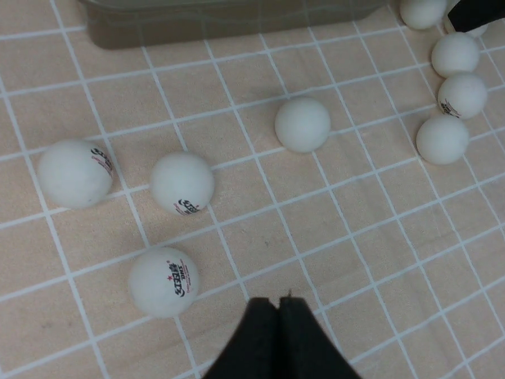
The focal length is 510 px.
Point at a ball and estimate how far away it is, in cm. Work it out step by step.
Pixel: (74, 172)
Edges: (75, 139), (75, 208)
Span in the image = 208 - 139 = 69 px
Real span ≈ 3.9 cm
Depth = focal length × real span / span in the image = 510 × 3.9 / 69 = 28.8 cm
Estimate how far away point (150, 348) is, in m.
0.302
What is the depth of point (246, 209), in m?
0.355
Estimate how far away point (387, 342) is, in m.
0.367
